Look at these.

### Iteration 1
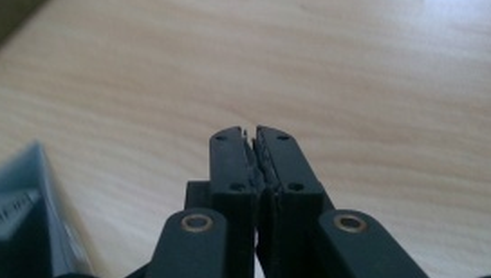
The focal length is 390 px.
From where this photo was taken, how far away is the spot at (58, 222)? 18.1 cm
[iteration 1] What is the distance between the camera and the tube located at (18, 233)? 16.5 cm
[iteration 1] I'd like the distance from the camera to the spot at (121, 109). 23.8 cm

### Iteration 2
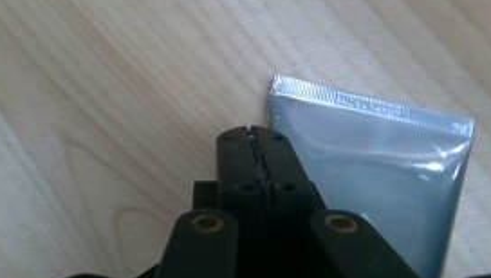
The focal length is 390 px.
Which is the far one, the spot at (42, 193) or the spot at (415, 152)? the spot at (42, 193)
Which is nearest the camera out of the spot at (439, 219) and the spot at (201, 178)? the spot at (439, 219)

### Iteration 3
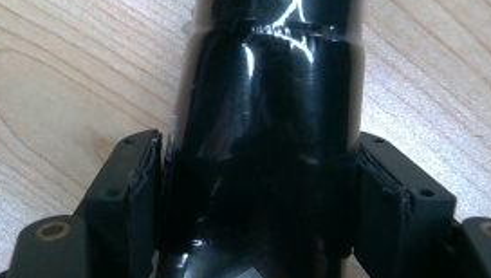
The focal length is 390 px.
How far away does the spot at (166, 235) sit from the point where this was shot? 7.9 cm
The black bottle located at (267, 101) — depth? 7.4 cm

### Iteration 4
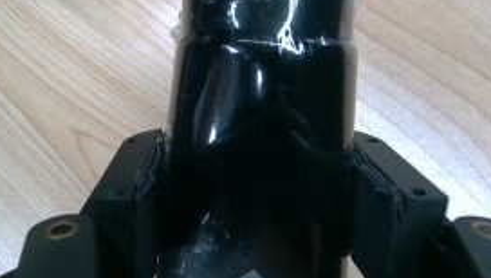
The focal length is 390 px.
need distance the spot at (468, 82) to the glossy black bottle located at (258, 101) 14.2 cm
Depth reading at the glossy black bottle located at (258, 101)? 7.5 cm

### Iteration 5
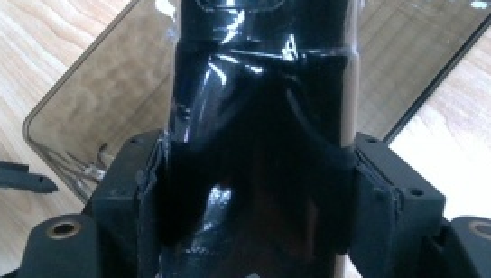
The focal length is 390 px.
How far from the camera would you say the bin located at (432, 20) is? 25.9 cm
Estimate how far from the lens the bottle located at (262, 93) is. 7.5 cm
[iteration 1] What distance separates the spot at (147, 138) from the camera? 22.1 cm
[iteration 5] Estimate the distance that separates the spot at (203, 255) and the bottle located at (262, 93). 3.4 cm
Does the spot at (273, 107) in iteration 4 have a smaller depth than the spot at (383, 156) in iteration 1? yes
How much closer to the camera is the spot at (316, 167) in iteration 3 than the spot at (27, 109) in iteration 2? 4.9 cm
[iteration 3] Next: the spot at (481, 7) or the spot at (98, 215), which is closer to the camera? the spot at (98, 215)
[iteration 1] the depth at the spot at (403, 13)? 25.2 cm
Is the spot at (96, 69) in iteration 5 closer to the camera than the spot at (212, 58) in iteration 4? no
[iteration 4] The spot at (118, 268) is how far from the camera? 7.0 cm
